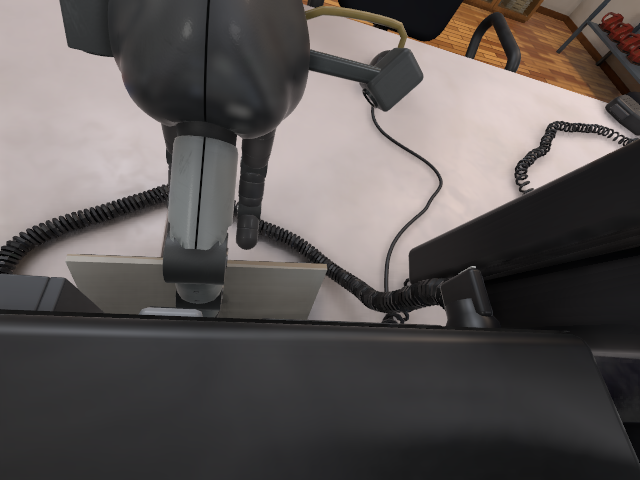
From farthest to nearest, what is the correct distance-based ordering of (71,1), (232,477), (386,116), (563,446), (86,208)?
(386,116) > (86,208) > (71,1) > (563,446) > (232,477)

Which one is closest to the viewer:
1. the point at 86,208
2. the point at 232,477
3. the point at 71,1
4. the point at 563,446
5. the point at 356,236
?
the point at 232,477

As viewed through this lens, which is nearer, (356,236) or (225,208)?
(225,208)

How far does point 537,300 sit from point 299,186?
0.26 m

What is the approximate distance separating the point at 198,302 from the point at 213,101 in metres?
0.08

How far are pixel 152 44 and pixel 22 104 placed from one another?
0.32 meters

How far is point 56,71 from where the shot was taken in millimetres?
328

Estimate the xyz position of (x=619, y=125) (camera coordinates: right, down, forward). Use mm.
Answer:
(665, -254, 687)

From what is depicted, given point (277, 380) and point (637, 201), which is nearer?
point (277, 380)

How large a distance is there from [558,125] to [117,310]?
28.42 inches

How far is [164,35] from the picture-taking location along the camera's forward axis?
0.09 m

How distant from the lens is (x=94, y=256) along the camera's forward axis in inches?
6.37

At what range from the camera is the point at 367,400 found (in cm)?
6.7

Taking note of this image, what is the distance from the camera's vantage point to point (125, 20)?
0.10m

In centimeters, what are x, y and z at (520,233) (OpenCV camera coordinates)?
(7.9, -0.3, 12.2)

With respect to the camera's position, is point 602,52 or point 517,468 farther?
point 602,52

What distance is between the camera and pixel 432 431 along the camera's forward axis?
67mm

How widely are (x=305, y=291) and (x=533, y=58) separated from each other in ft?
11.71

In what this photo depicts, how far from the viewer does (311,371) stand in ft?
0.22

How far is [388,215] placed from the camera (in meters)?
0.37

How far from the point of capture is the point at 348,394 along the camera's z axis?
2.60 inches

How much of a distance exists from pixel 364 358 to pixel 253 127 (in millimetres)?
88

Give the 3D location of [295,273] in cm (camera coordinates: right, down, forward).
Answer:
(-1.5, 2.1, 19.5)
